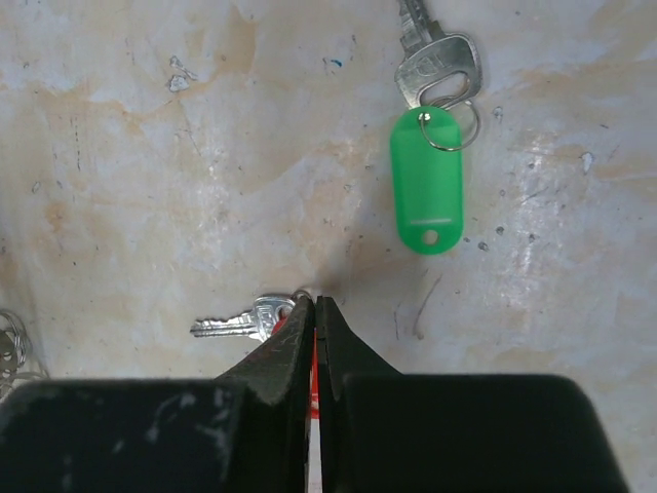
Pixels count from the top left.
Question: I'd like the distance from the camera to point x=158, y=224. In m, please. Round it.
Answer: 0.16

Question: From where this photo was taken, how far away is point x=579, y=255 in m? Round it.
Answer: 0.13

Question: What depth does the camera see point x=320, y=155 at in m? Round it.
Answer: 0.14

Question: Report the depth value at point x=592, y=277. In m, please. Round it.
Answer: 0.13

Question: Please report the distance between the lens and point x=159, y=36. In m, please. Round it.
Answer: 0.14

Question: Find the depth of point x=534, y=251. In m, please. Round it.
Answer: 0.13

